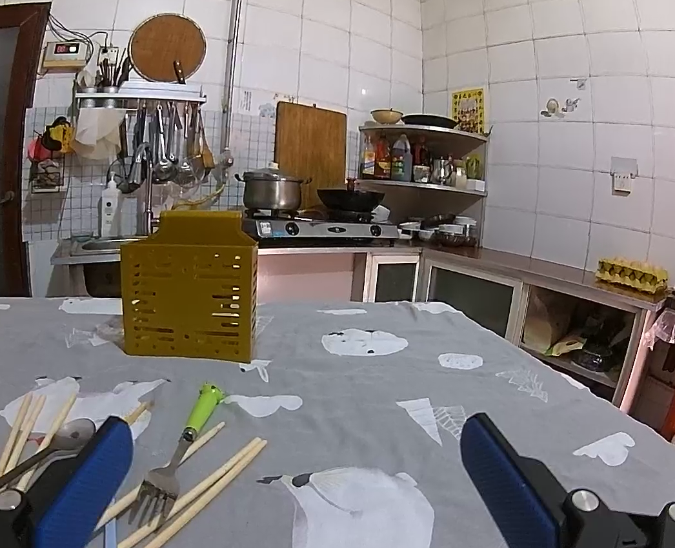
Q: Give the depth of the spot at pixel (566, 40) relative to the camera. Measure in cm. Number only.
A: 159.2
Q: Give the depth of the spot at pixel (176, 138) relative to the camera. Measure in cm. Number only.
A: 159.2
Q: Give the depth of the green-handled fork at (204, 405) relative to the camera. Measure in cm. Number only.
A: 30.7
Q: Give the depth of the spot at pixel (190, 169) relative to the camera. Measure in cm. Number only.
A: 163.3
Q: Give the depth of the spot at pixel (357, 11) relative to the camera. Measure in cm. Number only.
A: 208.5
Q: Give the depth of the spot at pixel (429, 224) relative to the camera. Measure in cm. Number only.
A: 233.8
